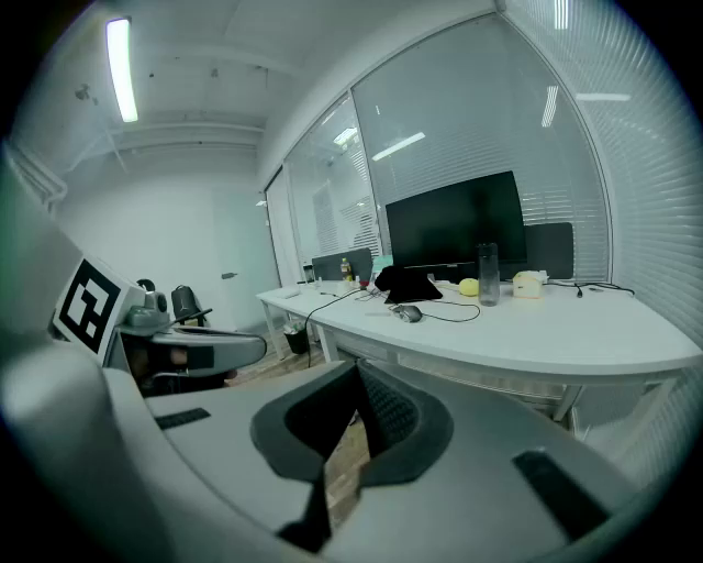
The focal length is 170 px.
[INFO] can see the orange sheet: No
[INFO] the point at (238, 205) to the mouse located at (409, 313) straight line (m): 2.98
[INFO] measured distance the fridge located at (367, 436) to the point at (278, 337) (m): Fridge not found
